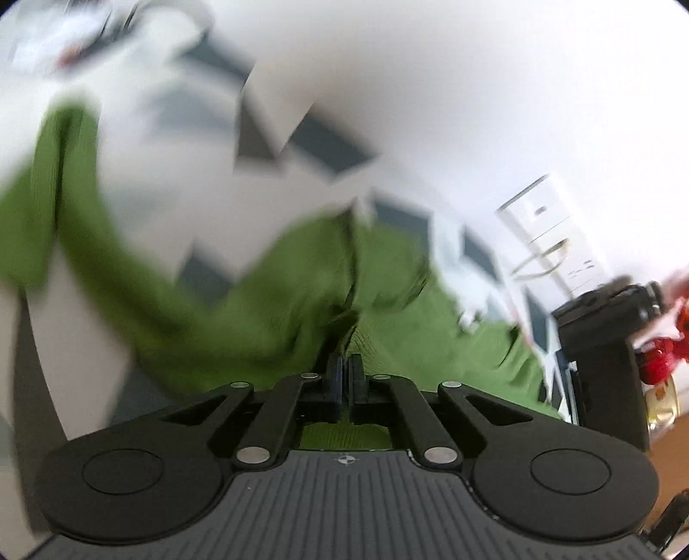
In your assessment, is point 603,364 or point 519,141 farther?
point 603,364

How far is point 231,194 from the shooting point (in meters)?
0.228

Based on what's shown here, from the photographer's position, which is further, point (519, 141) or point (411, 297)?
point (519, 141)

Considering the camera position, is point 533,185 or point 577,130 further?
point 533,185

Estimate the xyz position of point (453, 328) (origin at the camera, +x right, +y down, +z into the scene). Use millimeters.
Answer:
(108, 44, 307)

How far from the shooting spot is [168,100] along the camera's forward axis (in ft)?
0.747

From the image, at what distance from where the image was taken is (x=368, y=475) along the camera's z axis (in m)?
0.055

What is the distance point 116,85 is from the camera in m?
0.196

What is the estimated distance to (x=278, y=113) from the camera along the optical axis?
12.36 inches

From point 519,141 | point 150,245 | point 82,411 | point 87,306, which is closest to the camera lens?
point 82,411

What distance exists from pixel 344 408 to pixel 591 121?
0.454m

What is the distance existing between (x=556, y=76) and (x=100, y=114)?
0.479 metres

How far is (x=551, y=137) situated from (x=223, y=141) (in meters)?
0.392

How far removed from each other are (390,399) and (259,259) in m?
0.154

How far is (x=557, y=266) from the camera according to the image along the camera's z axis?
476 millimetres

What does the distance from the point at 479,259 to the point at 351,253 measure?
26.1 cm

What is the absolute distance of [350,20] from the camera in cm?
28.1

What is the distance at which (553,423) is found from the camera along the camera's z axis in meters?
0.064

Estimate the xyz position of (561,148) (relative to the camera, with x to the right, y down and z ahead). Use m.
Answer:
(0.291, -0.183, 0.332)

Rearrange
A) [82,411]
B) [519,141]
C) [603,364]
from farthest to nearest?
[603,364]
[519,141]
[82,411]

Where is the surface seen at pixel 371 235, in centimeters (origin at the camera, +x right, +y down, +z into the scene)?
(2.4, -4.3, 28.7)

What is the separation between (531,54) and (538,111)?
77 millimetres

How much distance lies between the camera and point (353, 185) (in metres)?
0.332
